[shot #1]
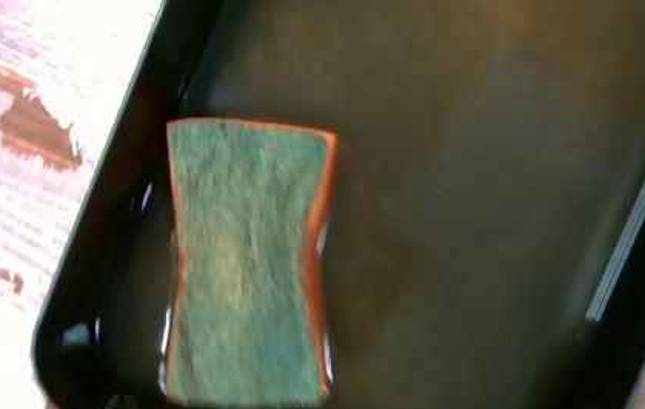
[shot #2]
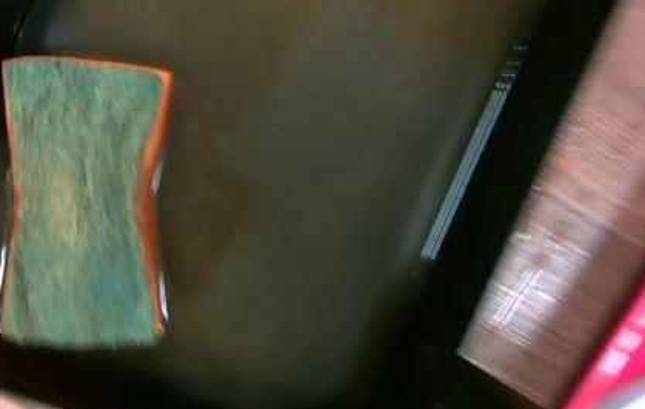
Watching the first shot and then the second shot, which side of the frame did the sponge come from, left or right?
right

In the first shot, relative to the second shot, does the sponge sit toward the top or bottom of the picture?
bottom

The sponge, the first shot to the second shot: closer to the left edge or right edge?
left edge

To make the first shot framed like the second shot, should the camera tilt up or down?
down

